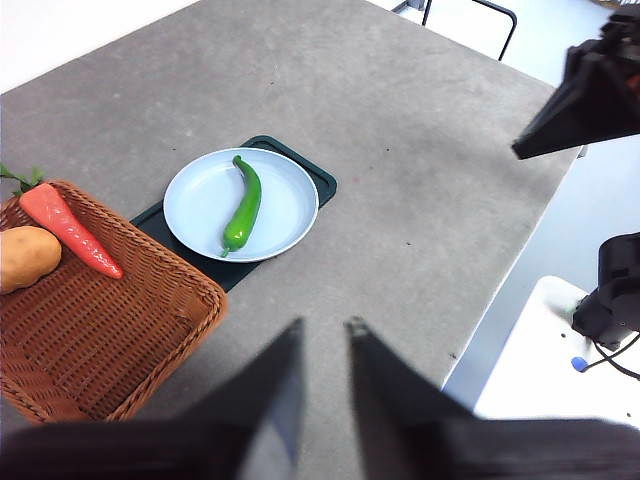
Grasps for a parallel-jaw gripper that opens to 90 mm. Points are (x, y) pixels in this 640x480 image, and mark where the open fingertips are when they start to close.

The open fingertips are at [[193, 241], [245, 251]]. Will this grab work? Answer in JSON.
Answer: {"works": false, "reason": "slips"}

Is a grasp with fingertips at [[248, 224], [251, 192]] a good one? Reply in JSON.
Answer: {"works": false, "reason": "too_narrow"}

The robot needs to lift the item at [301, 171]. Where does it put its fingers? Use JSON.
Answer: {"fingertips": [[230, 206], [268, 204]]}

